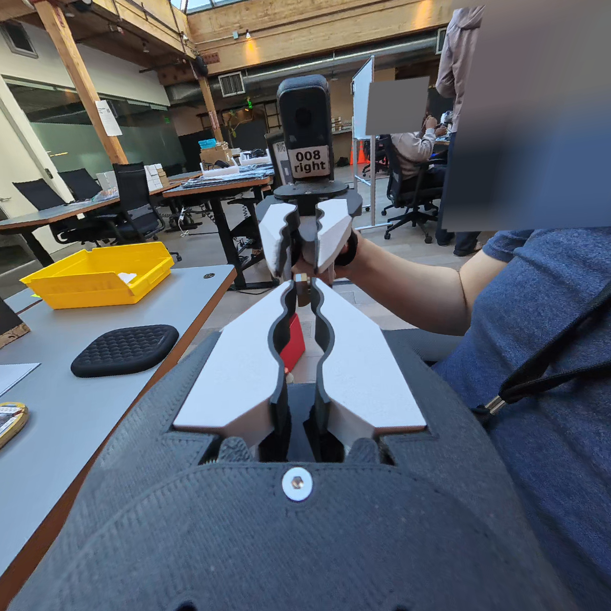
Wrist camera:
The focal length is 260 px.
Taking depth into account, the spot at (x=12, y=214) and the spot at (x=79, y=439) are 5.56 m apart.
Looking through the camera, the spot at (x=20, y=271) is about 3.66 m away.
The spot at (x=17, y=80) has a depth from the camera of 4.01 m.
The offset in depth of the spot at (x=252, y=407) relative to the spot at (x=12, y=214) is -3.76 m.
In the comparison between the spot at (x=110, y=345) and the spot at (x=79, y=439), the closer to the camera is the spot at (x=79, y=439).
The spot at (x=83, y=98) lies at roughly 3.72 m from the camera.
